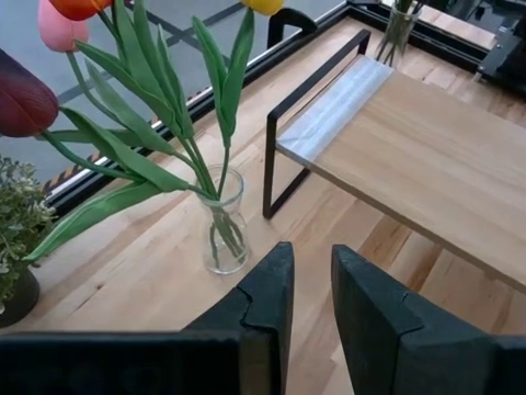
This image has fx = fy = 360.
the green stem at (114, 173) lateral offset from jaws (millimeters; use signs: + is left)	126
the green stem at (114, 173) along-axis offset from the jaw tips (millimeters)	136
